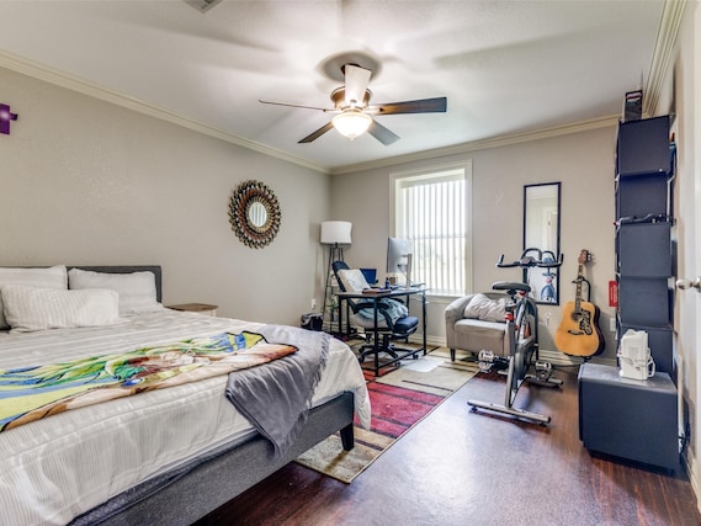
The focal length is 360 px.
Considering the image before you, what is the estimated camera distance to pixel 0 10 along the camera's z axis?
2.05 m

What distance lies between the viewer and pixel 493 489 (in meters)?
1.80

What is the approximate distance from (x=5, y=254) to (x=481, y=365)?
12.0 ft

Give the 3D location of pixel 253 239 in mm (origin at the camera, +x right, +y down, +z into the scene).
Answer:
(-1181, -283, 4334)

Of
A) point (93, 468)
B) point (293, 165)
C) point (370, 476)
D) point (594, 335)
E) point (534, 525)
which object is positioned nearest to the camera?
point (93, 468)

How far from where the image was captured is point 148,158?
3330 millimetres

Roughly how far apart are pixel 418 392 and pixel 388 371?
0.58 meters

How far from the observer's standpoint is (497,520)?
1583mm

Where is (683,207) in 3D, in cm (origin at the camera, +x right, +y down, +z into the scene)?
(188, -31, 213)

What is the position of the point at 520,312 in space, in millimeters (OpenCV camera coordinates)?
(1338, 389, 2922)

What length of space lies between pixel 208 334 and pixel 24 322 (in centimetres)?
114

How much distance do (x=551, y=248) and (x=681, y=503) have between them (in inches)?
107

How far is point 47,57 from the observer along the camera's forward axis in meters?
2.52

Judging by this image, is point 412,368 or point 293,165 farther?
point 293,165

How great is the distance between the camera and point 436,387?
320cm

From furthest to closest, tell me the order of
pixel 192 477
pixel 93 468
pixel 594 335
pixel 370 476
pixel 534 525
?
pixel 594 335 → pixel 370 476 → pixel 534 525 → pixel 192 477 → pixel 93 468

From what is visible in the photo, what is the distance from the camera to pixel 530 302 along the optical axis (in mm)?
3545

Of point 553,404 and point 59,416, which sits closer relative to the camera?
point 59,416

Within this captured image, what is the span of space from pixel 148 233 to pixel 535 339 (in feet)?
12.9

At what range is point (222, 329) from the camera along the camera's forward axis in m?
2.25

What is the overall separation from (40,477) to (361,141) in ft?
13.5

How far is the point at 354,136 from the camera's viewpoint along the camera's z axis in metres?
2.78

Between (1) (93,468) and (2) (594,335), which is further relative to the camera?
(2) (594,335)
